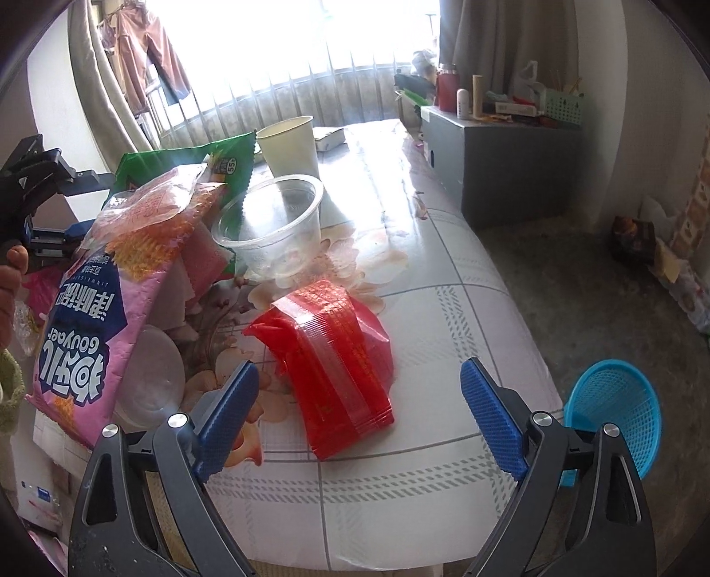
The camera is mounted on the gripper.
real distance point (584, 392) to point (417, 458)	43 centimetres
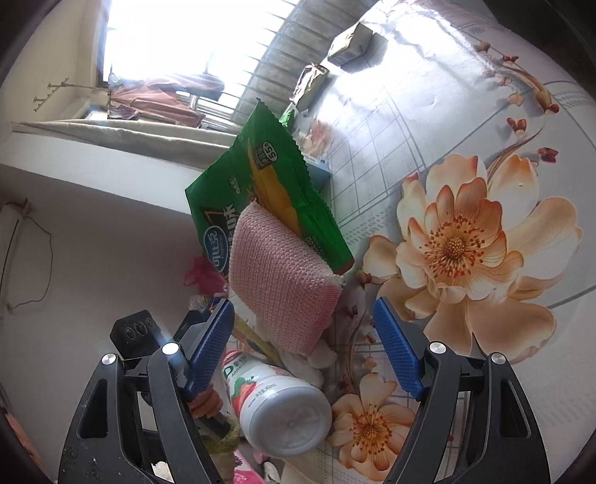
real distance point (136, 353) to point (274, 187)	26 centimetres
